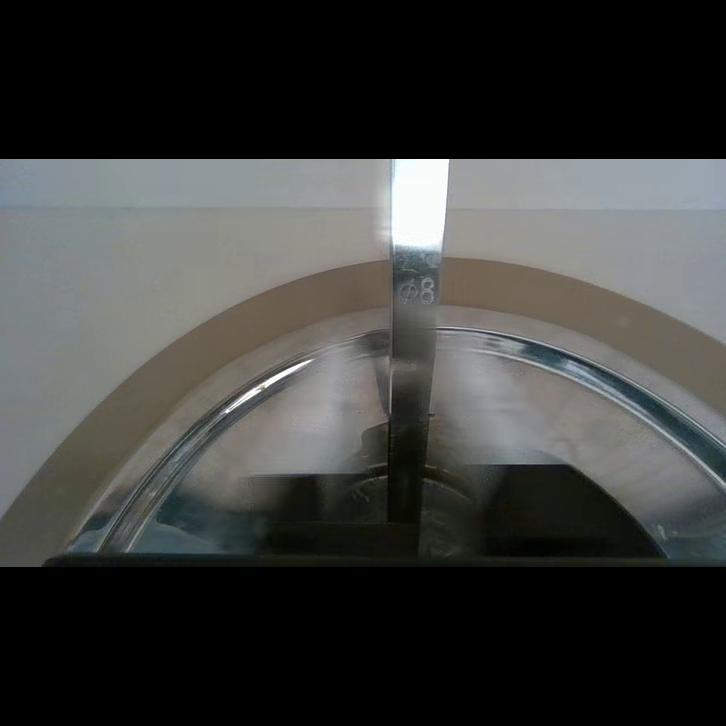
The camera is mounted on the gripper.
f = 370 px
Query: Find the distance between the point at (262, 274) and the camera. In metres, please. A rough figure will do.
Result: 0.18m.
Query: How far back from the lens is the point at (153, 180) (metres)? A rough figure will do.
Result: 0.20m.
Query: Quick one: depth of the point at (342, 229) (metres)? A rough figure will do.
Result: 0.19m.
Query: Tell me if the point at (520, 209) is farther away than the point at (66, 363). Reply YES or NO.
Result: YES.
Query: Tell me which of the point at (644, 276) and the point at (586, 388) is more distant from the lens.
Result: The point at (644, 276).
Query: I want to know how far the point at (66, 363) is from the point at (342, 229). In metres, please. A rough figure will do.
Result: 0.14m.
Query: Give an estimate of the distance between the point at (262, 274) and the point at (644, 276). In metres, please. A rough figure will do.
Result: 0.18m.
